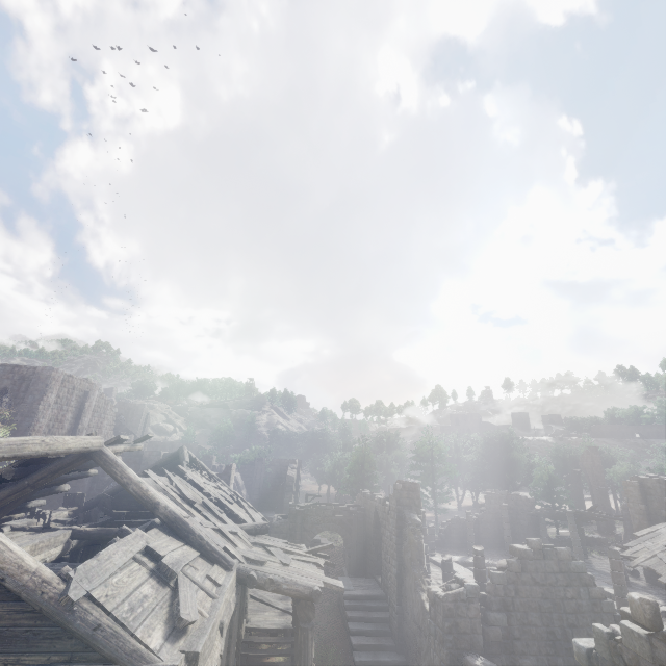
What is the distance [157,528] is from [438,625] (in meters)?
10.2

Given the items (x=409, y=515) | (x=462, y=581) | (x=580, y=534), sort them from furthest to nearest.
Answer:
1. (x=580, y=534)
2. (x=409, y=515)
3. (x=462, y=581)

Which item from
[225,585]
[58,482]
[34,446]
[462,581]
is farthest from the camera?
[462,581]

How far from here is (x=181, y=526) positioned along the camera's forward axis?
916cm

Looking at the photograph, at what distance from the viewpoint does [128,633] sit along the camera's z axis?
16.2 feet

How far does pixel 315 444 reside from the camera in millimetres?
76625

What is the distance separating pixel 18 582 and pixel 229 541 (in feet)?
22.0

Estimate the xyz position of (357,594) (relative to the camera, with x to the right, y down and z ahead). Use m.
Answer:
(1.37, 14.63, 18.61)

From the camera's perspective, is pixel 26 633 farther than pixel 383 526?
No

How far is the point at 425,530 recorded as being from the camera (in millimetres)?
21734

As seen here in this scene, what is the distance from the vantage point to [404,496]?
1770cm

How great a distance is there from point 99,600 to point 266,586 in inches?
216

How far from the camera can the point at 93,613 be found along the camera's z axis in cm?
487

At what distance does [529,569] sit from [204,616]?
39.9 ft

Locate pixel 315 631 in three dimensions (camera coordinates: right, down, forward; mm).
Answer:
(-901, 15640, 17469)

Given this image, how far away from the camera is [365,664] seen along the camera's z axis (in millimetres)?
14680

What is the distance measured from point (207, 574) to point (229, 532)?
3.42 meters

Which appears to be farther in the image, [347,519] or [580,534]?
[580,534]

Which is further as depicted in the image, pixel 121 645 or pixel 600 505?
pixel 600 505

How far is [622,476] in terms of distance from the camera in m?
52.7

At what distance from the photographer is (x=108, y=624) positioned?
4859 millimetres

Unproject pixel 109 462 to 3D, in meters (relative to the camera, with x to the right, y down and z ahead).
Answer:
(-6.29, 3.65, 9.39)

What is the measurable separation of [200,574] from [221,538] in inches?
92.6
